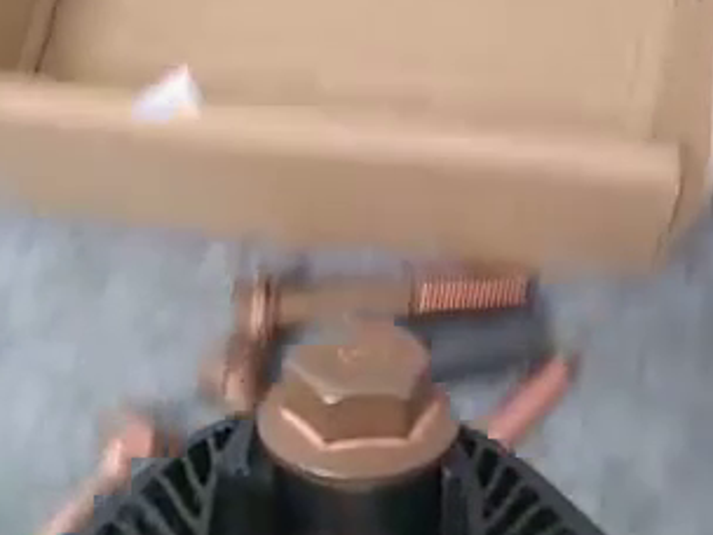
Prompt: Pixel x=29, y=71: how much farther than the open cardboard box seen at x=277, y=165 in centimeters?
Response: Roughly 8.1 centimeters.

Prompt: I need to know: is pixel x=324, y=210 over 49 centimeters from the camera?
Response: No.

Prompt: Pixel x=547, y=62 vs pixel x=172, y=156, which is nearer the lens?
Response: Should be pixel x=172, y=156.

Prompt: Need the farther of pixel x=85, y=348 and pixel x=524, y=242 from the camera.
Response: I think pixel x=85, y=348.

Prompt: Quick sanity check: pixel x=514, y=301 more than 50 centimeters out from the camera?
Response: No.

Prompt: How far off is the open cardboard box seen at x=277, y=165 from pixel x=29, y=71 in centimeters?
Response: Just about 11.8 centimeters.

Prompt: Can you estimate how far pixel x=514, y=301 is from pixel x=324, y=210 in centimeters?
Response: Roughly 5.5 centimeters in a straight line.

Prompt: Pixel x=547, y=62 from pixel x=524, y=242, distance in centimeters?
Response: Just about 7.1 centimeters.

